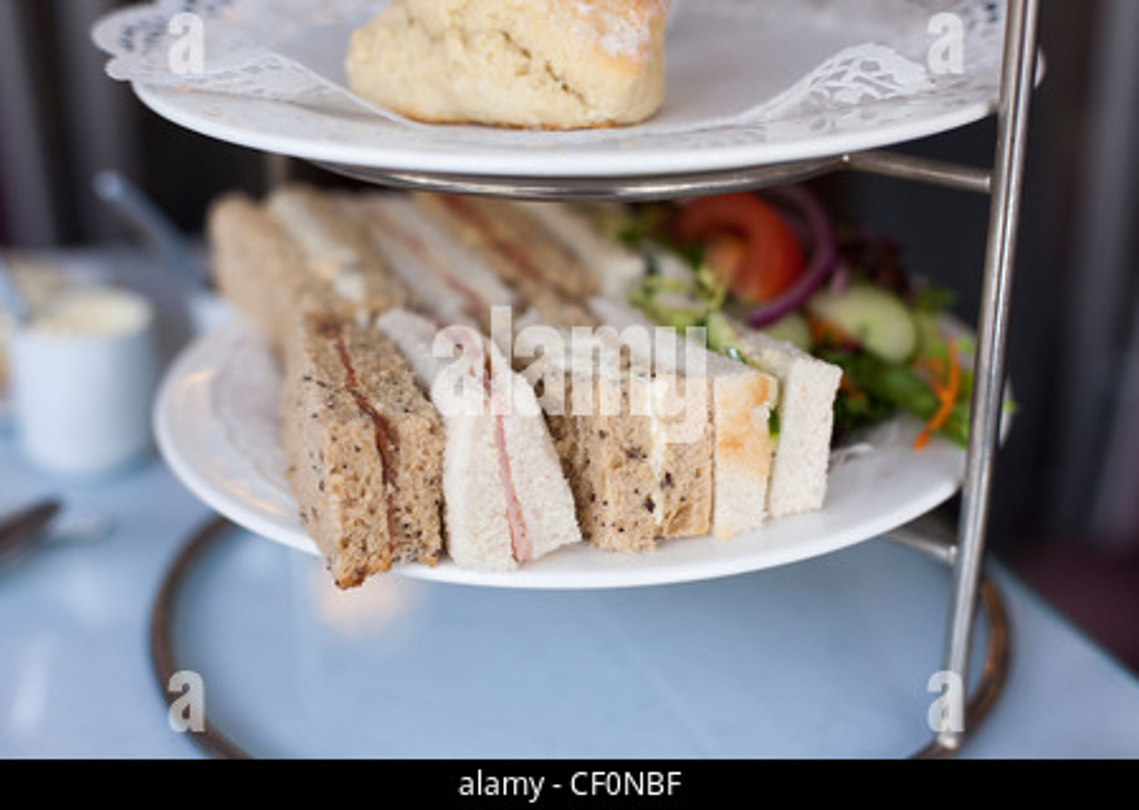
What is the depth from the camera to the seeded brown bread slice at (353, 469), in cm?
37.8
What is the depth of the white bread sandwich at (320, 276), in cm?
51.4
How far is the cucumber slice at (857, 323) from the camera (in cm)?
49.0
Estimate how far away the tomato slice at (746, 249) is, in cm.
52.5
